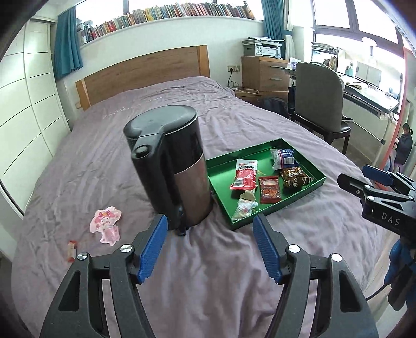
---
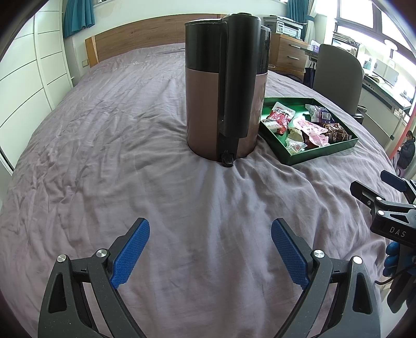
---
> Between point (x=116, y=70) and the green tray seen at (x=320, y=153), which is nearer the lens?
the green tray seen at (x=320, y=153)
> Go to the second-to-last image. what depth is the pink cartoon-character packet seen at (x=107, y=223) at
33.8 cm
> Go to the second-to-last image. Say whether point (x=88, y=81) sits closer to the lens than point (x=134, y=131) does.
nope
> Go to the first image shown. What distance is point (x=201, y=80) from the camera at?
129.8 cm
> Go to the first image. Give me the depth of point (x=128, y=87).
140.5 cm
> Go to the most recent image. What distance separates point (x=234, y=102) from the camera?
15.0 cm
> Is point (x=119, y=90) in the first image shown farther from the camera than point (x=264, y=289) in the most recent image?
yep
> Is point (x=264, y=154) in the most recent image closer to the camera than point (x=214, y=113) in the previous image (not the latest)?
yep
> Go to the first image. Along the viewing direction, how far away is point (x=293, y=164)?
41.6 cm
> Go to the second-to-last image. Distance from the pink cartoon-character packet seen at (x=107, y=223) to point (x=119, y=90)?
167.2 cm
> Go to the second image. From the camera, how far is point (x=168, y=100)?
40.5 cm
